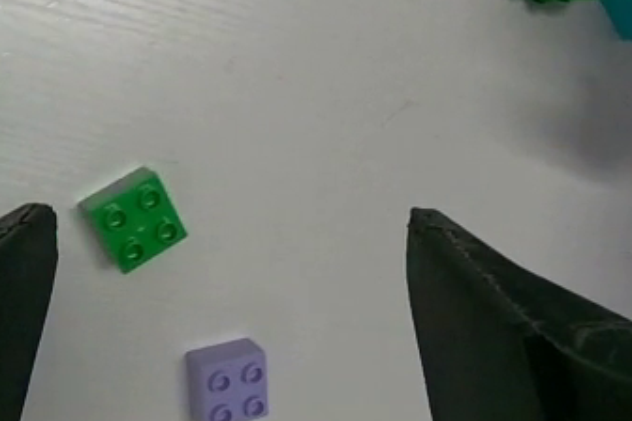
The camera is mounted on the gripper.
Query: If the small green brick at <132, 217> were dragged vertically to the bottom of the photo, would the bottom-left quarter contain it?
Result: yes
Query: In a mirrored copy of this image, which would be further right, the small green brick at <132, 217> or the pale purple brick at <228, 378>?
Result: the small green brick
